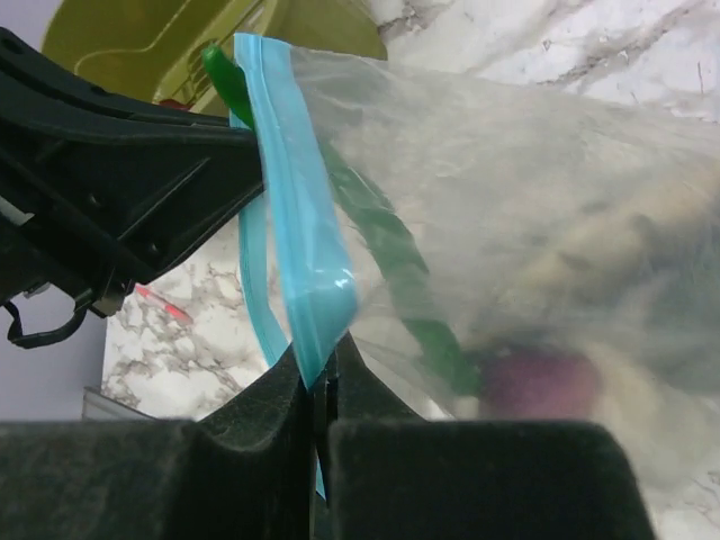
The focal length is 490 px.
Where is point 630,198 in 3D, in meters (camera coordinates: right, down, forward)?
(0.188, -0.050, 0.342)

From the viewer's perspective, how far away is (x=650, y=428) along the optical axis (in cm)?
32.4

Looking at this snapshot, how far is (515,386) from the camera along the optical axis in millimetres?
335

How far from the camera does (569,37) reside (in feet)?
1.238

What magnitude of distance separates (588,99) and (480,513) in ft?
1.311

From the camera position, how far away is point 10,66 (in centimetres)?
16.9

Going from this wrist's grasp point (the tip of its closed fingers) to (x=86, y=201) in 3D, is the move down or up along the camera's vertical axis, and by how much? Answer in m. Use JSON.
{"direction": "up", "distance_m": 0.045}

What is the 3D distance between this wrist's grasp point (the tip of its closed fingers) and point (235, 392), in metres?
0.461

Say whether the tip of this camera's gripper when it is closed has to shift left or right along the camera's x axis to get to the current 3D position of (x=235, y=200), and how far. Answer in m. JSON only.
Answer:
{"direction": "left", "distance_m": 0.041}

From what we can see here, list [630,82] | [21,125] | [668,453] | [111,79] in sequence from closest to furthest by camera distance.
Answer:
[21,125], [668,453], [630,82], [111,79]

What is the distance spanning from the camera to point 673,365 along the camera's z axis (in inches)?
12.61

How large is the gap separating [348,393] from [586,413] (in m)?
0.295

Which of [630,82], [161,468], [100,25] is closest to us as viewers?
[161,468]

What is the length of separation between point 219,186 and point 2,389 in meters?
0.702

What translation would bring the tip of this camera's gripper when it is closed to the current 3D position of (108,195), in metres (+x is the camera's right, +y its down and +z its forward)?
(-0.087, -0.049, 0.038)

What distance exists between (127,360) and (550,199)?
0.631 m

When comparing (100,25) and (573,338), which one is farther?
(100,25)

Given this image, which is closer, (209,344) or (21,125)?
(21,125)

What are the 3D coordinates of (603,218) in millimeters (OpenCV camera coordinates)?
(170, -36, 345)

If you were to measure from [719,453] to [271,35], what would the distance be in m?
0.400

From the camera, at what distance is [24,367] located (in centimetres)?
70.4

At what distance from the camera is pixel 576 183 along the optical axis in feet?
1.173

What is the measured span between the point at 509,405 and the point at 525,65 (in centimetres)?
26.6

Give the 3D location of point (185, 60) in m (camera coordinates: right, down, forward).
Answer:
(-0.230, -0.275, 0.631)

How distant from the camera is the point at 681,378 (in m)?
0.319

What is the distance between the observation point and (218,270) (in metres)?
0.603

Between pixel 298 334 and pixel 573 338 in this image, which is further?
pixel 573 338
